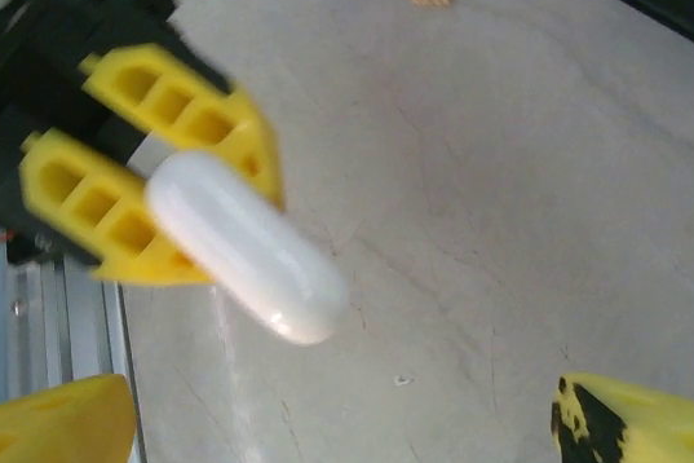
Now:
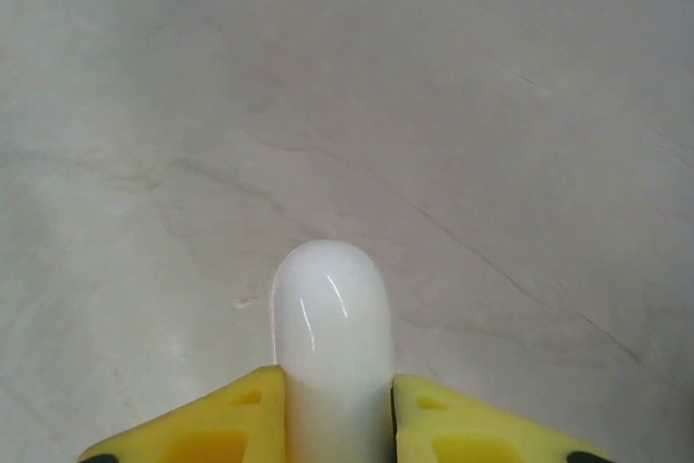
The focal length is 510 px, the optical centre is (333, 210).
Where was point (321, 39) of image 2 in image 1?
[502, 167]
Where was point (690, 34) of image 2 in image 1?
out of view
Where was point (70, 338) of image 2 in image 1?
[248, 362]
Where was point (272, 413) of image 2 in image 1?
on the gripper
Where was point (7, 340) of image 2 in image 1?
[192, 346]
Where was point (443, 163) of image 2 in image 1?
[590, 317]
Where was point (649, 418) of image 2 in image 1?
out of view
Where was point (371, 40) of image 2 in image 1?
[547, 184]
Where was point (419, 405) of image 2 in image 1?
on the gripper
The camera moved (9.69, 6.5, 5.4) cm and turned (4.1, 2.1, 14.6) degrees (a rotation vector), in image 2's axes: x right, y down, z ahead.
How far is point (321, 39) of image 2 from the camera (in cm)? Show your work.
Match in image 1: (502, 167)
Lens distortion: small
Corrected for the turn = (502, 167) rotated by (-4.1, -2.1, -14.6) degrees = (469, 165)
Parallax in x = 469 - 321 = 148 px
Pixels from centre = 469 - 333 = 136 px
Depth = (focal length * move right - pixels from centre * move ahead) / parallax = (510 * 9.69 - 136 * 5.4) / 148 = (4941.9 - 734.4) / 148 = 4207.5 / 148 = 28.4 cm
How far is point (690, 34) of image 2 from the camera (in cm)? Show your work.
Match in image 1: out of view, so can't triangulate
Estimated depth: about 22.2 cm
